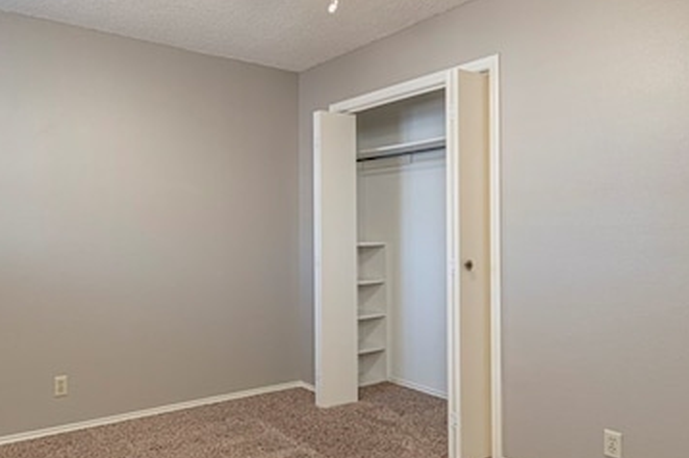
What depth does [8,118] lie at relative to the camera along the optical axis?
2.84 metres

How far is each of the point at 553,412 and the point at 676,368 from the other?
59cm

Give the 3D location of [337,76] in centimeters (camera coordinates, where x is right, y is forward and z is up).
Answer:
(-7, 394, 111)

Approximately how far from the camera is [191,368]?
3639 mm

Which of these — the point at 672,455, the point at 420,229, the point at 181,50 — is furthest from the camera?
the point at 420,229

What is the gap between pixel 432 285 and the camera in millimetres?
4253

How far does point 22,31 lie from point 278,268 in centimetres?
234

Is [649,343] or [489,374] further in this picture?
[489,374]

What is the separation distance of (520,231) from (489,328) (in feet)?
1.75

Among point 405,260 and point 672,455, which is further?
point 405,260

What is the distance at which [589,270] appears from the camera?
2656mm

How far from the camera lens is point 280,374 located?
4.14 meters

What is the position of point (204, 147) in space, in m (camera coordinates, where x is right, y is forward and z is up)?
(-1.00, 3.71, 0.58)

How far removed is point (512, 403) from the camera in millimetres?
2919

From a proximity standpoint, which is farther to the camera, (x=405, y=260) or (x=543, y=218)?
(x=405, y=260)

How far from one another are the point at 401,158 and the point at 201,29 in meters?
1.88

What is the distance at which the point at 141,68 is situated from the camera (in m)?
3.39

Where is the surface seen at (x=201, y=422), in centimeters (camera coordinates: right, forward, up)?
(-91, 332, -121)

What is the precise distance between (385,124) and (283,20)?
1508 millimetres

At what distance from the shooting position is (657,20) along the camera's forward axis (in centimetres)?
244

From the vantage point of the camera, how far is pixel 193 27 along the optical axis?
3.23 meters

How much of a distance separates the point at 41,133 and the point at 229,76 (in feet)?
4.62

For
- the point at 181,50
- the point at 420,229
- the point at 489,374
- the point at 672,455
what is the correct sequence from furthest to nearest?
the point at 420,229 → the point at 181,50 → the point at 489,374 → the point at 672,455
